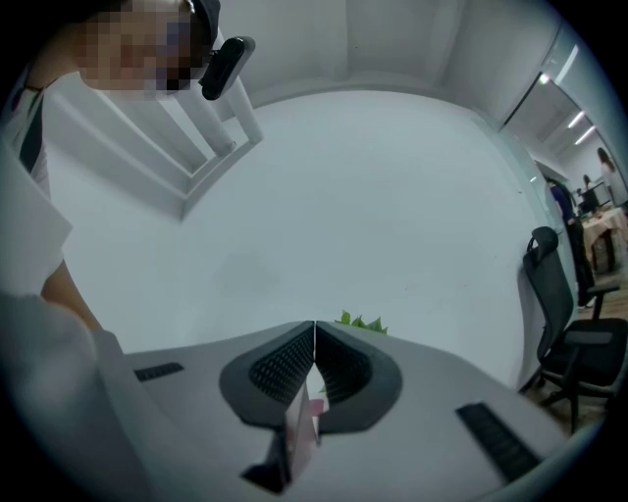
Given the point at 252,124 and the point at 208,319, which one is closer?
the point at 208,319

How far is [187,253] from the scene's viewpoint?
582mm

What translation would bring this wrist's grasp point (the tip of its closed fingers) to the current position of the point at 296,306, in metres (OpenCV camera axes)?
(-0.047, 0.150, 0.376)

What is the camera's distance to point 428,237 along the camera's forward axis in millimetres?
483

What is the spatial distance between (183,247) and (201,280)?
0.737 feet

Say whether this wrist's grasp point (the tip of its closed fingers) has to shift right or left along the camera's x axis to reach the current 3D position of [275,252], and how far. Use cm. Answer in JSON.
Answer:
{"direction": "left", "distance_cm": 13.3}

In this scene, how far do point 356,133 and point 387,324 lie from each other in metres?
0.900

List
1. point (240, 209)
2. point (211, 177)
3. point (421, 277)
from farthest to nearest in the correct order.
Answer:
point (211, 177)
point (240, 209)
point (421, 277)

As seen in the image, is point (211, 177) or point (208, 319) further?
point (211, 177)

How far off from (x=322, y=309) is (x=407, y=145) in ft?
2.937

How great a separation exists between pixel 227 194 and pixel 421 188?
0.903 m

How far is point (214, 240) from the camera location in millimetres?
584

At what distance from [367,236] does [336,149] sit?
46.9 centimetres

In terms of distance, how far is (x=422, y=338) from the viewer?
394mm

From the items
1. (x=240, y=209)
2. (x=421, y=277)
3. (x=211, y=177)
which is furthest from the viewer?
(x=211, y=177)

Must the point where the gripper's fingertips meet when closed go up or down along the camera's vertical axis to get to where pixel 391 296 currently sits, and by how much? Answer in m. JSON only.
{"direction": "down", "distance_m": 0.114}

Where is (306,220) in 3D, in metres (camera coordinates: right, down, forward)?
(-0.023, -0.103, 0.562)

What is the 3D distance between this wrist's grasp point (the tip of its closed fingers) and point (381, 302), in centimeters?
43.7

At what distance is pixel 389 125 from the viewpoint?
0.671m

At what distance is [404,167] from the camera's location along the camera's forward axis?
0.579 meters

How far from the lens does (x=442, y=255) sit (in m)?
0.458

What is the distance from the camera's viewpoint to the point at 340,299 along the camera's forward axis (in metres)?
0.471

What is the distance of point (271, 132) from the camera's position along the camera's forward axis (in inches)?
29.41

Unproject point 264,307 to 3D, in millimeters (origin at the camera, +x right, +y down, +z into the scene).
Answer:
(-172, 216, 492)

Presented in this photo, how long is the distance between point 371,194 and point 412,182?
0.216 meters

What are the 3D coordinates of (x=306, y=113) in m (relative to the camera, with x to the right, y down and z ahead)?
(-0.040, -0.878, 0.776)

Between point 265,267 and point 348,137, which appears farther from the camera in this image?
point 348,137
